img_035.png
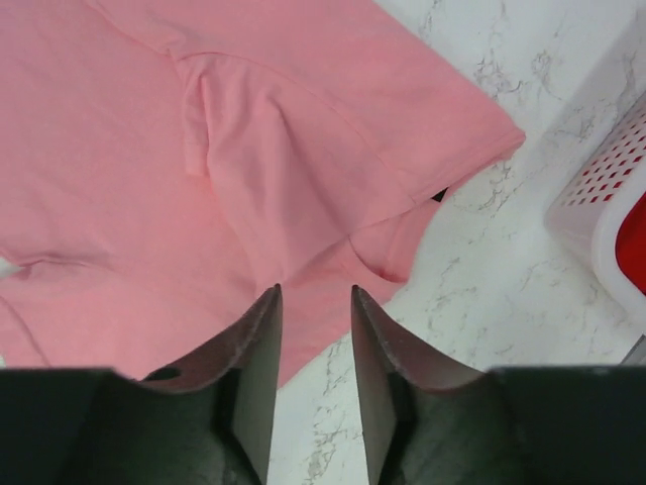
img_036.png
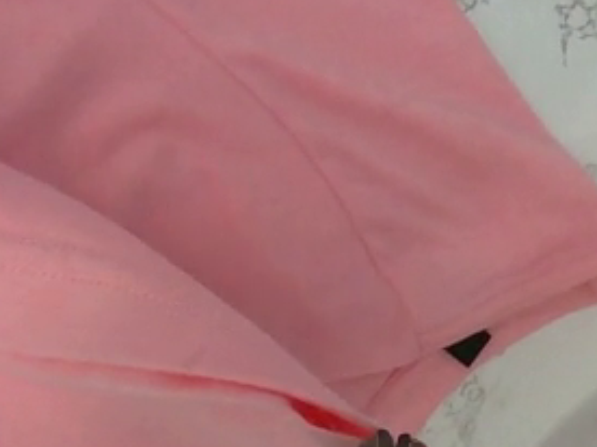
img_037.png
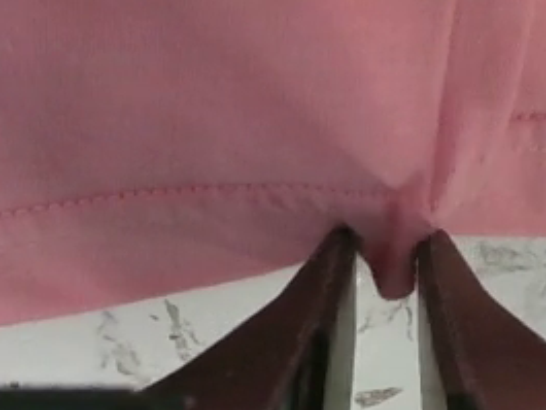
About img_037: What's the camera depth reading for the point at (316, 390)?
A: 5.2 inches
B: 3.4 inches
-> B: 3.4 inches
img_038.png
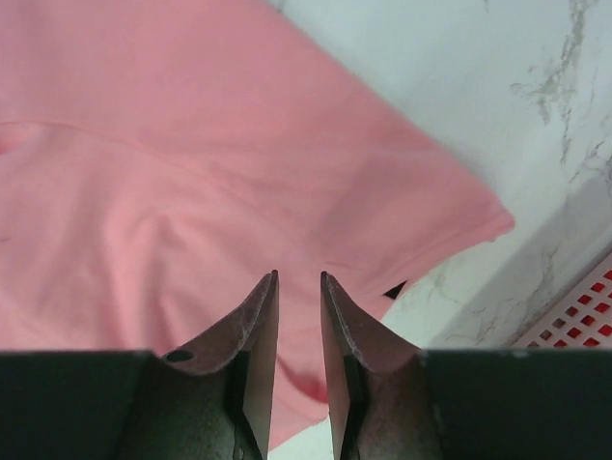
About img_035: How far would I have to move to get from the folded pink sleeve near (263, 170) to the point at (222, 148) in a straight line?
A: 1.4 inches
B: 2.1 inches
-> A: 1.4 inches
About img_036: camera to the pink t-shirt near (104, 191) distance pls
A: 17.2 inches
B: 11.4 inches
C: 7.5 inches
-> B: 11.4 inches
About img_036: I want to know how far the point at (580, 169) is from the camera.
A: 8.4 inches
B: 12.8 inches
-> B: 12.8 inches
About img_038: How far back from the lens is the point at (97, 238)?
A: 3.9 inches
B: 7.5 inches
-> B: 7.5 inches
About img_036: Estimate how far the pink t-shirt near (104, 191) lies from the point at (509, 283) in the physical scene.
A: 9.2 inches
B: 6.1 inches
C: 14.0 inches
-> B: 6.1 inches
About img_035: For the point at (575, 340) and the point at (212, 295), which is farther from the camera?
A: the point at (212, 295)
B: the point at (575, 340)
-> B: the point at (575, 340)
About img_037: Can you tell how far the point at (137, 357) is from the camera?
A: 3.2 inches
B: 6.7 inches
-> B: 6.7 inches
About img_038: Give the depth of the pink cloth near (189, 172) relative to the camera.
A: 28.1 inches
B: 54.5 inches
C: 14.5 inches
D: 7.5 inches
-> D: 7.5 inches
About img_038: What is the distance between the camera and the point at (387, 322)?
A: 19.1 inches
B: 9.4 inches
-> B: 9.4 inches
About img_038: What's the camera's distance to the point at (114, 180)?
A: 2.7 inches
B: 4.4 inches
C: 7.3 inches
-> C: 7.3 inches
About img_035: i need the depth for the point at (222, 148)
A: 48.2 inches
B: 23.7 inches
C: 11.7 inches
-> C: 11.7 inches
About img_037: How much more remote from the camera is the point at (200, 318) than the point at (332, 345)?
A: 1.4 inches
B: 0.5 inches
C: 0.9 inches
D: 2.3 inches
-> D: 2.3 inches
